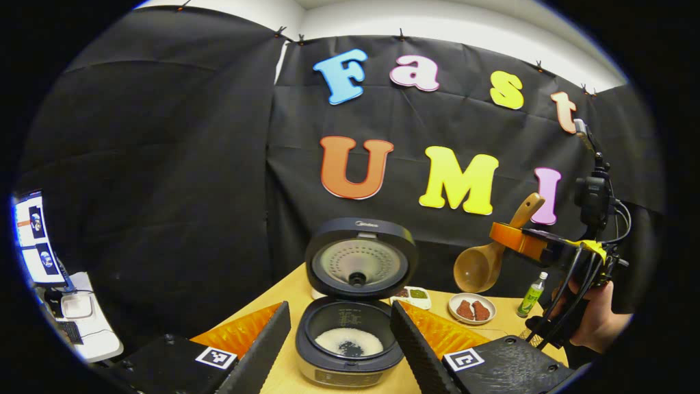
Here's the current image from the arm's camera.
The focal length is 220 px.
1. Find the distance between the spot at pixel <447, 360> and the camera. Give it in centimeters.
Approximately 5.8 cm.
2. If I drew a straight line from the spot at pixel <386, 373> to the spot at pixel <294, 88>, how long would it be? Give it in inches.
Approximately 48.1 in.
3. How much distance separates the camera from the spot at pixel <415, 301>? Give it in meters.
Approximately 0.648 m.
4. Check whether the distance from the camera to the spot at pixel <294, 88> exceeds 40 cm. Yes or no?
Yes.
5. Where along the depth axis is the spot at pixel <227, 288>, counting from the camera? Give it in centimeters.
Approximately 81.8 cm.
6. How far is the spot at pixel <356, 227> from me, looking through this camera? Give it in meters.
Approximately 0.349 m.
